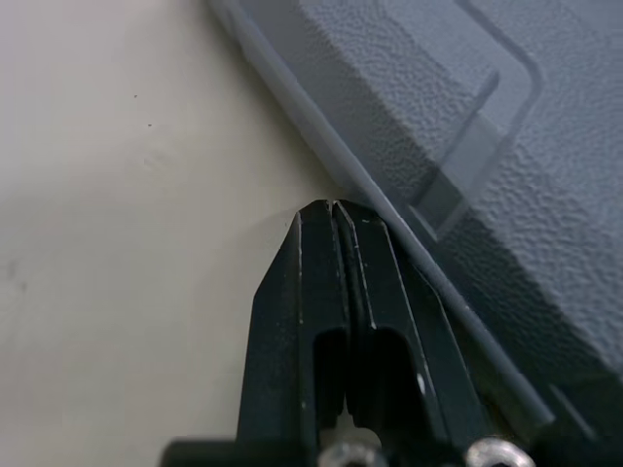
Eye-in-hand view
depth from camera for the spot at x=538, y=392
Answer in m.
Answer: Its depth is about 0.060 m.
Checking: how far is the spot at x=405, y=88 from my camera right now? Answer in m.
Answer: Close to 0.068 m.
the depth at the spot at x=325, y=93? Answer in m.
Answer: Roughly 0.082 m from the viewpoint.
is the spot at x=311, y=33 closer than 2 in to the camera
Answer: No.
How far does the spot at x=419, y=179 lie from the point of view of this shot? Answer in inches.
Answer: The depth is 2.6 in.
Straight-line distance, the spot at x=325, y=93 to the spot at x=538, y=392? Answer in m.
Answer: I'd say 0.068 m.
